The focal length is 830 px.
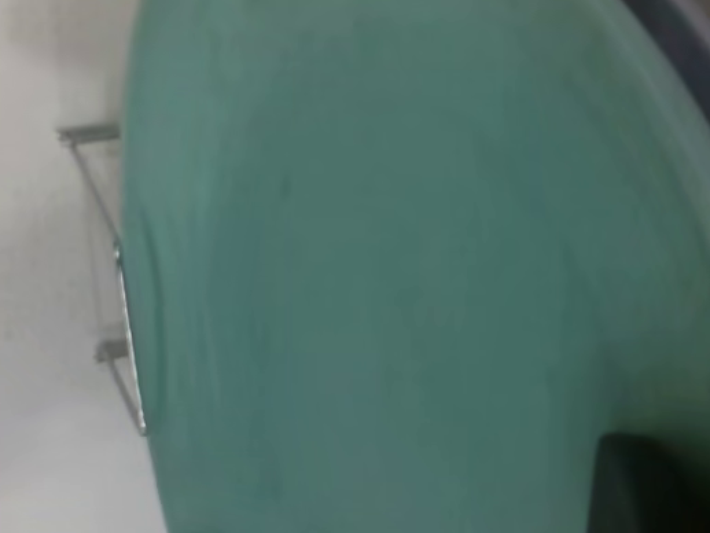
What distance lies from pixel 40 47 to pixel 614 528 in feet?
0.887

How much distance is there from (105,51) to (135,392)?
13.9 centimetres

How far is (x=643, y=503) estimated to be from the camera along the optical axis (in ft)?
0.338

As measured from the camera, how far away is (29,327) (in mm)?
330

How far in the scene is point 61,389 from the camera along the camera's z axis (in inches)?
13.41

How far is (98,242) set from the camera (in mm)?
331

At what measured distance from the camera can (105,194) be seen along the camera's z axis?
327 millimetres

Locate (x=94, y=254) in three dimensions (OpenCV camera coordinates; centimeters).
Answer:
(-10.4, -0.5, 33.2)

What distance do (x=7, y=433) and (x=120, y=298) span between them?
0.070 meters

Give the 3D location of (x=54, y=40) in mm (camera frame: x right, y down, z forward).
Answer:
(-109, -82, 307)

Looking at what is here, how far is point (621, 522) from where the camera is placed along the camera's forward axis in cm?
10.7

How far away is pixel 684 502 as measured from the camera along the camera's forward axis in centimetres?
10.3

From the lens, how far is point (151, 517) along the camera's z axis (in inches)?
14.61

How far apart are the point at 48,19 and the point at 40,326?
11.6cm

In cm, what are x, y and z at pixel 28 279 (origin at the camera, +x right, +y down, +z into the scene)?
(-12.7, 0.5, 32.5)

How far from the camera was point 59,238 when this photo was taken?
32.5cm
